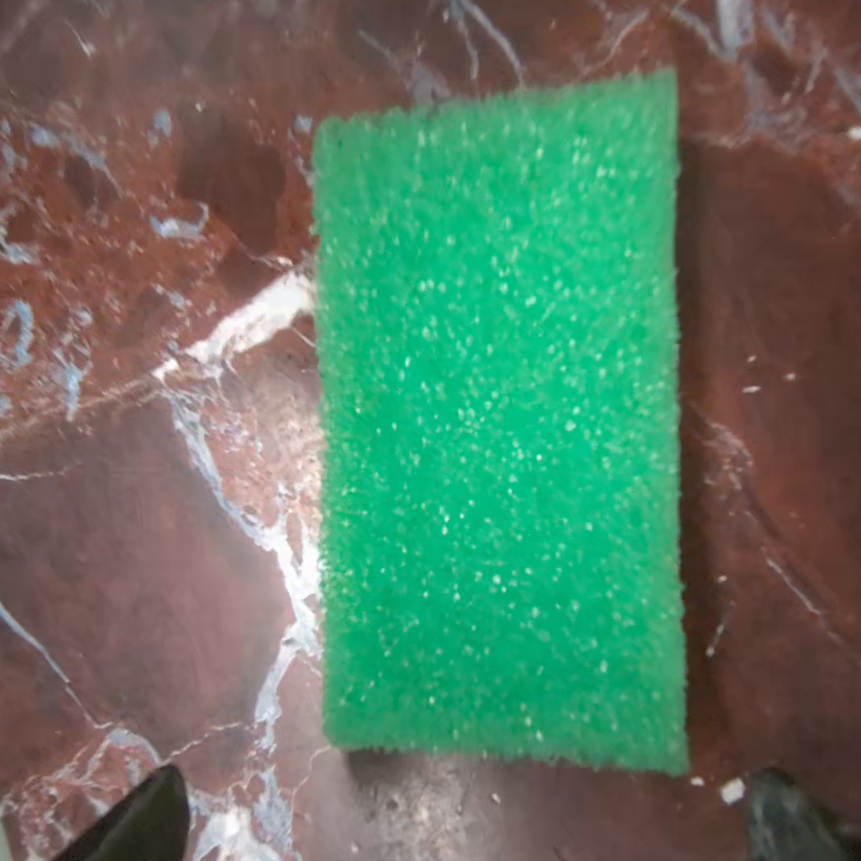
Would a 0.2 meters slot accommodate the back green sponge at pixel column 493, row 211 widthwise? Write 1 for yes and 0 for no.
1
